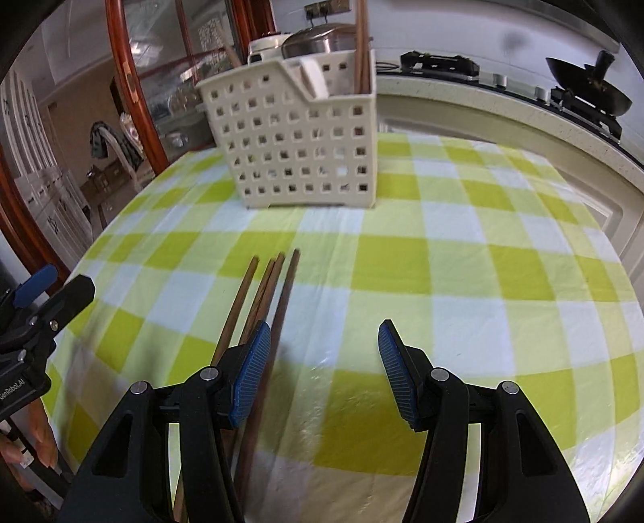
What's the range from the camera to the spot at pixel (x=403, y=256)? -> 18.4 centimetres
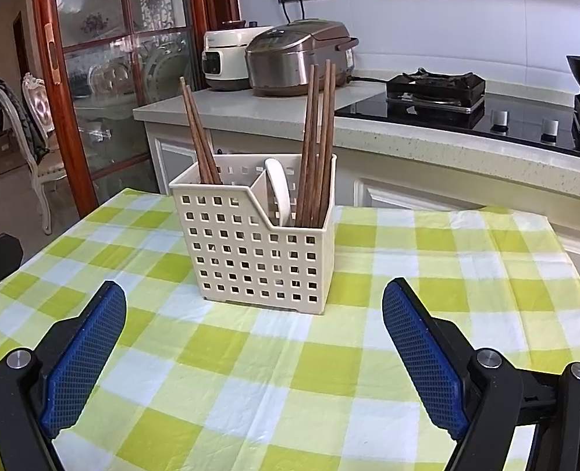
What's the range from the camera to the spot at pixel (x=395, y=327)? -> 11.9 centimetres
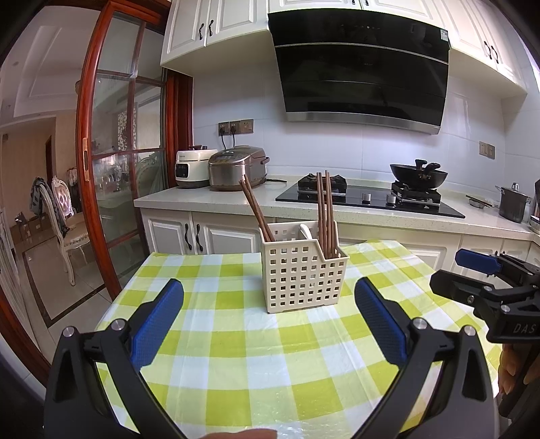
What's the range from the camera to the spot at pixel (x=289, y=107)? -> 100.6 centimetres
